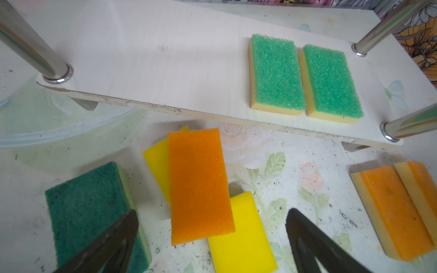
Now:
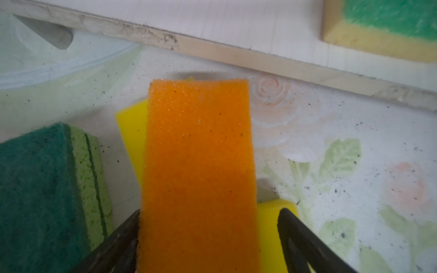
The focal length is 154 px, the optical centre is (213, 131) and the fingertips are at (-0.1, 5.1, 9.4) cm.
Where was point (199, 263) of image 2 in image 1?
[204, 224]
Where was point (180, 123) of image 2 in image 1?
[186, 154]
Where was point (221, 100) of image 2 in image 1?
[206, 139]
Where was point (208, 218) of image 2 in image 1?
[206, 201]
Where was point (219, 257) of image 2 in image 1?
[214, 219]
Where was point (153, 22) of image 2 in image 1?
[168, 103]
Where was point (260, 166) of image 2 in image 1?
[230, 174]
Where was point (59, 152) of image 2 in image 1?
[114, 179]
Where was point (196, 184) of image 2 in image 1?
[198, 185]
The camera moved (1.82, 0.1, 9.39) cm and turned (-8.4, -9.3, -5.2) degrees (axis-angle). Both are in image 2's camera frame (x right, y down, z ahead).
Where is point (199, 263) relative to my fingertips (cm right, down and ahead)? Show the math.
Match in image 1: (204, 224)
Lens distortion: small
With the camera's turn undone = (204, 224) rotated by (8.4, 9.3, 5.2) degrees = (222, 195)
Disparity in y = 195 - 263 = -68 px
Pixels from centre = 195 - 131 = 64 px
Depth = (focal length * move down - pixels from centre * move ahead) / disparity = (154 * 0.1 - 64 * 9.39) / (-68) = (15.4 - 600.96) / (-68) = -585.56 / (-68) = 8.6 cm
Right of the camera ~ -0.8 cm
Down from the camera ~ 6.9 cm
Offset = (right, down, depth) - fingertips = (-0.8, 6.9, 8.6) - (-0.1, 5.1, 9.4) = (-0.7, 1.8, -0.8) cm
Would the fingertips close on that exact spot? maybe
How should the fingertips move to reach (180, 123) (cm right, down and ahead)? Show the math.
Match in image 1: (186, 154)
Lens distortion: small
With the camera's turn undone = (186, 154) rotated by (8.4, 9.3, 5.2) degrees = (211, 130)
Disparity in x = 211 - 180 = 31 px
Pixels from centre = 211 - 213 = -2 px
Depth = (focal length * move right - pixels from centre * move ahead) / disparity = (154 * 1.82 - (-2) * 9.39) / 31 = (280.28 - (-18.78)) / 31 = 299.06 / 31 = 9.6 cm
Right of the camera = (x - centre x) * depth / focal length = (180 - 213) * 9.6 / 154 = -2.1 cm
Down from the camera = (y - centre y) * depth / focal length = (123 - 131) * 9.6 / 154 = -0.5 cm
Offset = (right, down, depth) - fingertips = (-2.1, -0.5, 9.6) - (-0.1, 5.1, 9.4) = (-2.0, -5.6, 0.2) cm
Would the fingertips close on that exact spot? no
